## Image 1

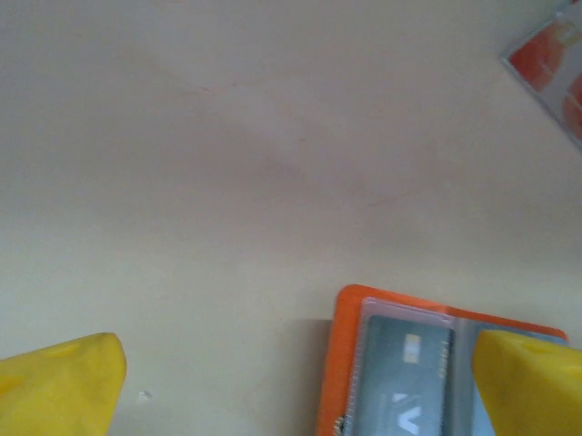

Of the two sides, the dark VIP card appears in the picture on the right.
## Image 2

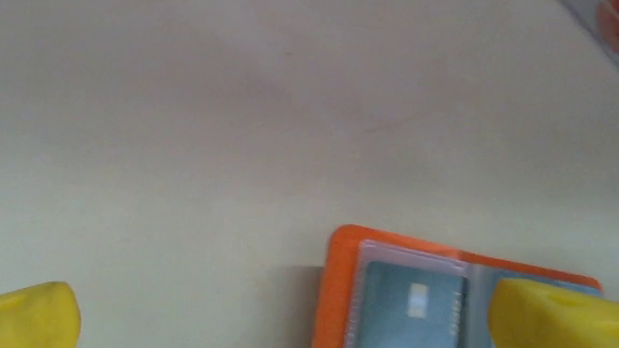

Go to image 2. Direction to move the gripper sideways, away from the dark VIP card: left.
